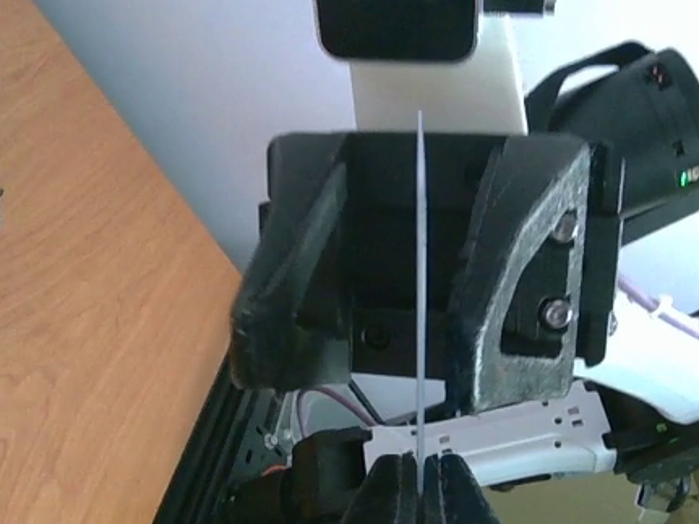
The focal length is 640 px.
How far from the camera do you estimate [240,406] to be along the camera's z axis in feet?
2.126

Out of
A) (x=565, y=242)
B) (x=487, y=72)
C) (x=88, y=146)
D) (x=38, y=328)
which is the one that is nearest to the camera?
(x=565, y=242)

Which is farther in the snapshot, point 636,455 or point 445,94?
point 636,455

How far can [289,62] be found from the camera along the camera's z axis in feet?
2.184

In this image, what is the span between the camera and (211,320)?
674 millimetres

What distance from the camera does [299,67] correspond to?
2.190 feet

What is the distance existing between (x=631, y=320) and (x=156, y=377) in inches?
15.94

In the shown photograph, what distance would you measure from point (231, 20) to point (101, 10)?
132 millimetres

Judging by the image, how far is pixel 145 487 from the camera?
51.0 cm

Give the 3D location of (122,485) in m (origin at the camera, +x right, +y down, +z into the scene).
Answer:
(-0.170, 0.169, 0.492)

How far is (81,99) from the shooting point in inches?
24.53

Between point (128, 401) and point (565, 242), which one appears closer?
point (565, 242)

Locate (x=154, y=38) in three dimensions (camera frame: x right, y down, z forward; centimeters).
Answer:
(-19.9, -23.0, 66.8)

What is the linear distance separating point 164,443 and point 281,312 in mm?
478

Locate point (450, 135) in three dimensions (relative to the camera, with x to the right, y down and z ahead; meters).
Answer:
(0.026, -0.032, 0.161)

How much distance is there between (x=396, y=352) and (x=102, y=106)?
566 millimetres

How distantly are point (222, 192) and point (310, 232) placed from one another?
648mm

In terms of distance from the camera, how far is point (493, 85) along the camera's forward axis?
0.572ft

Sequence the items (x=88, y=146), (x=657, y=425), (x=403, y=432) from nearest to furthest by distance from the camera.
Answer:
(x=657, y=425) < (x=403, y=432) < (x=88, y=146)

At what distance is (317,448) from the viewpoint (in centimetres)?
52.6

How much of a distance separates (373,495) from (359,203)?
10.2cm

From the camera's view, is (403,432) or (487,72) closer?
(487,72)

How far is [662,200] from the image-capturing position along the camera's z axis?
22.9cm
